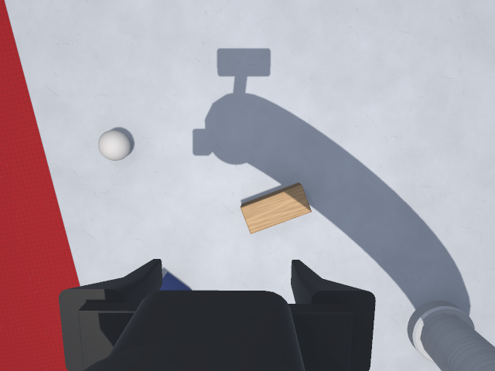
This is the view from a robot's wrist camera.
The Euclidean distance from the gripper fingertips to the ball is 33 cm.
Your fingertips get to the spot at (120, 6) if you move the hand 17 cm left, 24 cm up and 33 cm forward.
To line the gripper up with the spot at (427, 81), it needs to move 26 cm right.
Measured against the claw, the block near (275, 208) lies right.
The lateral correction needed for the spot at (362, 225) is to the right.
